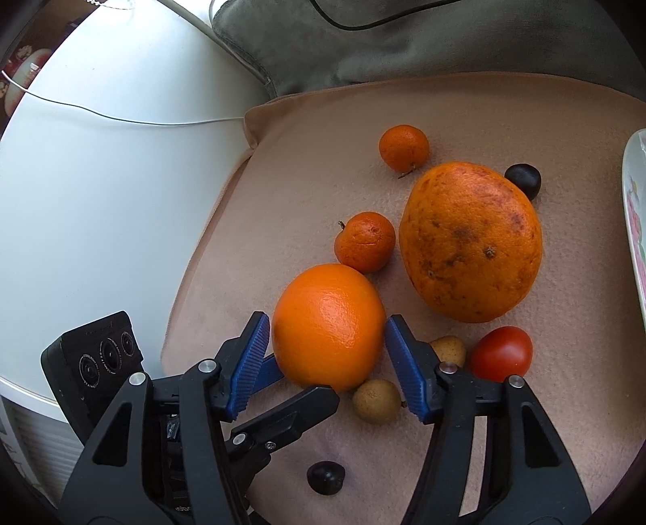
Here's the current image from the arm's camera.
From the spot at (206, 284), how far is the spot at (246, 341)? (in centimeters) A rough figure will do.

23 centimeters

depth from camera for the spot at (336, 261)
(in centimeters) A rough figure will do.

18 centimeters

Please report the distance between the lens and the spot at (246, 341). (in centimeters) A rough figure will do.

9 centimeters

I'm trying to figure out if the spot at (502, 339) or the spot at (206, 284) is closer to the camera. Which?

the spot at (502, 339)

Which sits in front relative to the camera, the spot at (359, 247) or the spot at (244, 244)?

the spot at (359, 247)

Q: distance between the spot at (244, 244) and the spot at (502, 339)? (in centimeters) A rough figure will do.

25 centimeters

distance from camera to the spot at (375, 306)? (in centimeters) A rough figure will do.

12 centimeters

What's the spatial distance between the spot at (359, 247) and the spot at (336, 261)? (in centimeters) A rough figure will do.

4 centimeters

